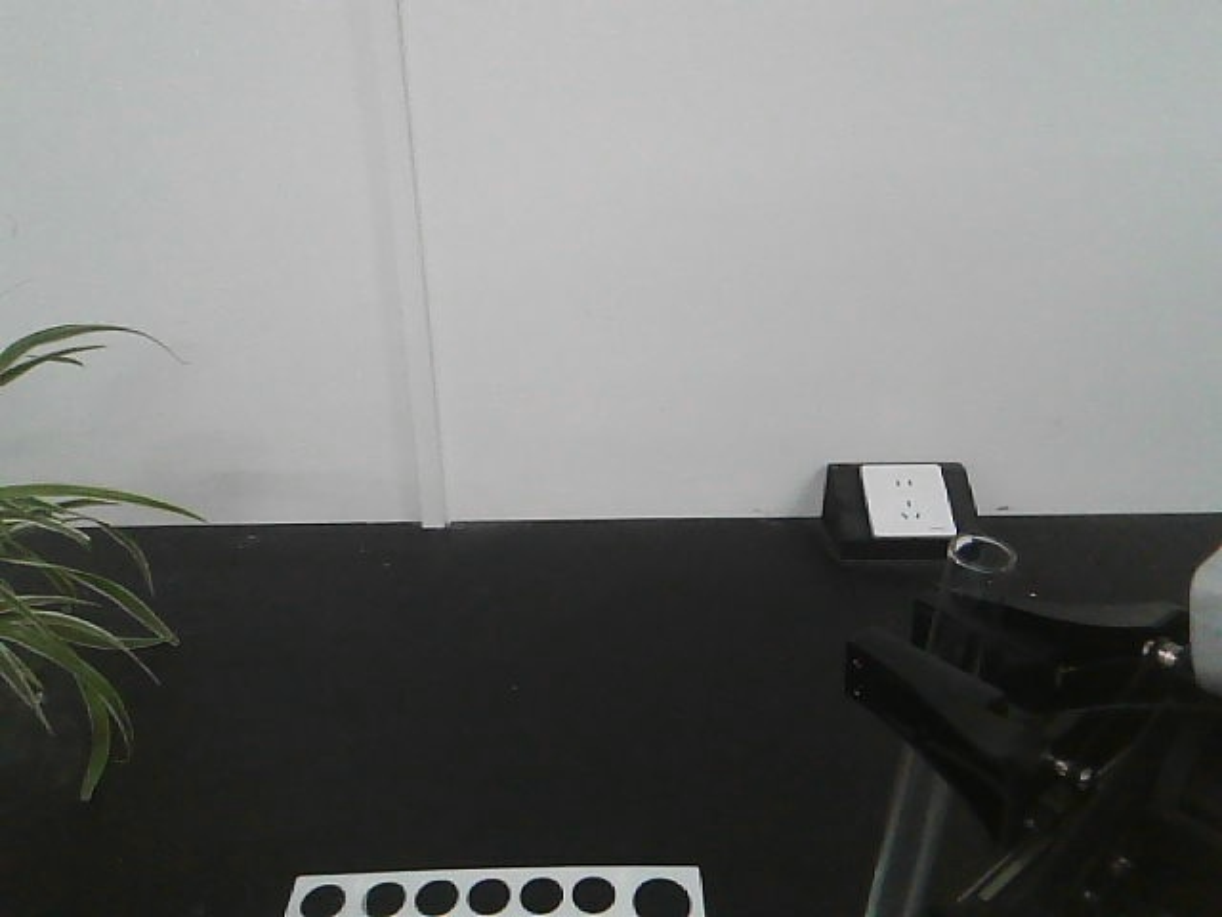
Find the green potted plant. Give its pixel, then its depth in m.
(67, 619), 0.655 m
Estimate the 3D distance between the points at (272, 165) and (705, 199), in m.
0.42
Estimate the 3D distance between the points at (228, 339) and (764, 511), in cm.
60.0
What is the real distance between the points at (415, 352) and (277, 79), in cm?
27.8
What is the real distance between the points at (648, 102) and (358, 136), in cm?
27.4
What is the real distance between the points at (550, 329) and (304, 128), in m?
0.30
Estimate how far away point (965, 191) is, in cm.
91.6
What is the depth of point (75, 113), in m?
0.86
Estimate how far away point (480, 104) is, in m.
0.87
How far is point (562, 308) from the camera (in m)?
0.95
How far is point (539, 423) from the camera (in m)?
1.01
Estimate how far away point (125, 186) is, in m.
0.90
